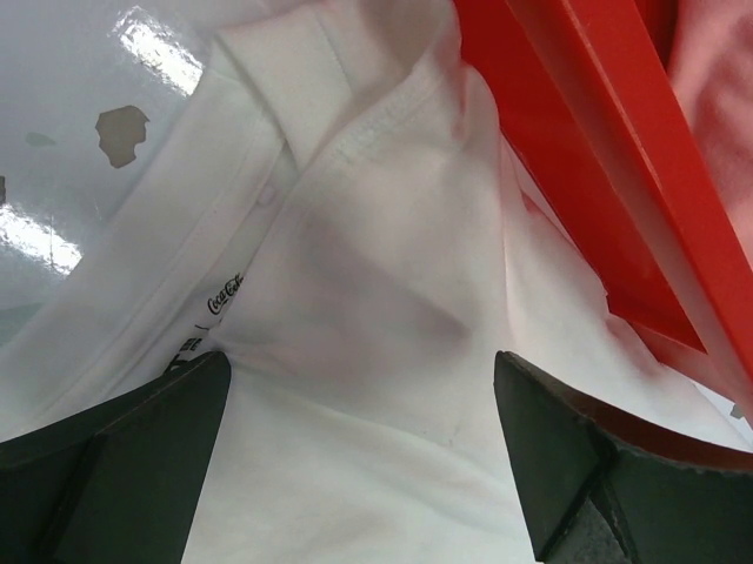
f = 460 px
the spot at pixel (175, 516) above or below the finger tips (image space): below
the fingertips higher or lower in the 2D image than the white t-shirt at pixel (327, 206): lower
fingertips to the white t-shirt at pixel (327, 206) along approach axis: 0.03 m
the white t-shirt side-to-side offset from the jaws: left 0.01 m
